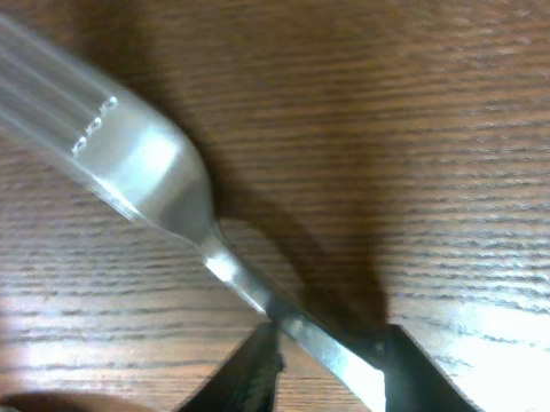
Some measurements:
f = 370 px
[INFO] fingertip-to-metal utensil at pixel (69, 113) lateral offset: left by 6.1 centimetres
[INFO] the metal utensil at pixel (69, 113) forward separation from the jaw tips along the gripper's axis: 1.6 centimetres
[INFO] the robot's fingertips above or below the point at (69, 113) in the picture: below
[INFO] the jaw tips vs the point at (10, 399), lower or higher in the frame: higher
